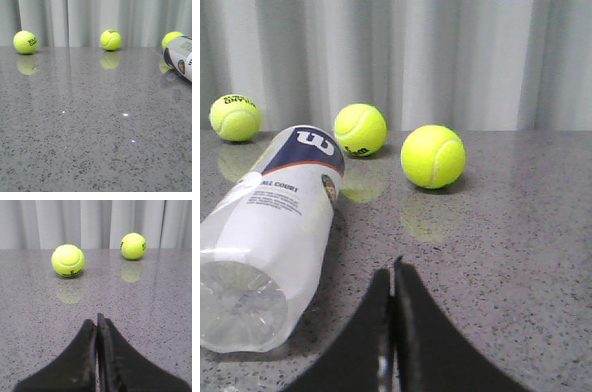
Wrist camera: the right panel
Estimate the camera's range to the tennis can at pixel <264, 236>. (in millimetres)
Answer:
203 mm
So is the tennis can at pixel <264, 236> left of the fingers, or right of them?
Answer:
left
